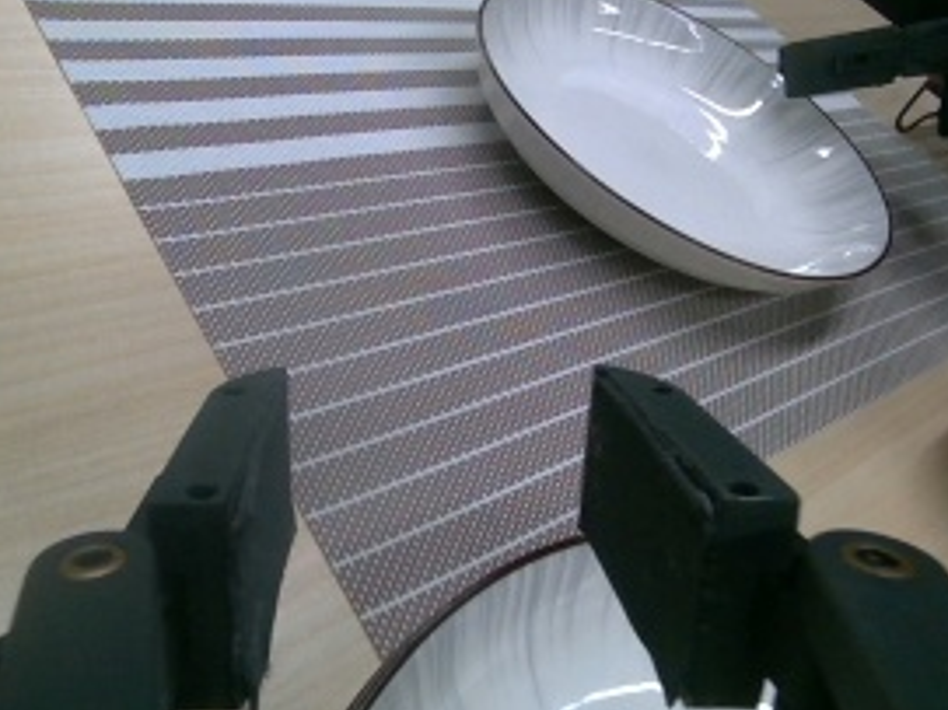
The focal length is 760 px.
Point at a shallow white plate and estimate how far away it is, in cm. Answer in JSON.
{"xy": [704, 166], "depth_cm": 33.2}
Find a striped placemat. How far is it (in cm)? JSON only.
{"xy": [386, 267], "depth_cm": 23.3}
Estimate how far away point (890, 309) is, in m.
0.320
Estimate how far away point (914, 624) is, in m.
0.057
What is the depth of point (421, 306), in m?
0.229
